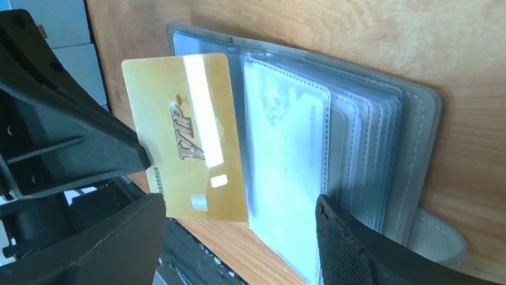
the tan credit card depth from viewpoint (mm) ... 174
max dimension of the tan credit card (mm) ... 82
